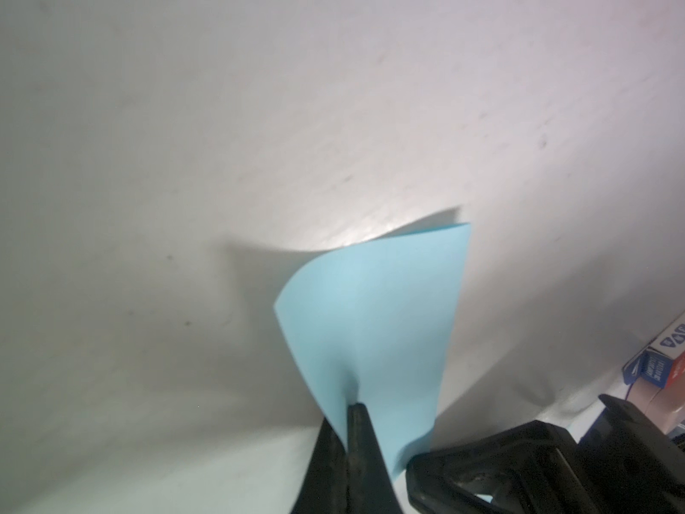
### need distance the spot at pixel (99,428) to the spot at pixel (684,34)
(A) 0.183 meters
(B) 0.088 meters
A

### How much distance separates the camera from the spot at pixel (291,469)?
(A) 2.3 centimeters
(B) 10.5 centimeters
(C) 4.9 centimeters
B

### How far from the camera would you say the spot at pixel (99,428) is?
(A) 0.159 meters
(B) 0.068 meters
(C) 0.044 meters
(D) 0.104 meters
B

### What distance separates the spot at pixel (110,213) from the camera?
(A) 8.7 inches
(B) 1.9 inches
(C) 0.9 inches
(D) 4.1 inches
B

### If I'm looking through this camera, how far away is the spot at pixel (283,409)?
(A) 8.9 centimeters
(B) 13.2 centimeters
A

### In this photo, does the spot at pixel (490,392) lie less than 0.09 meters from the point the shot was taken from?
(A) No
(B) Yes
A

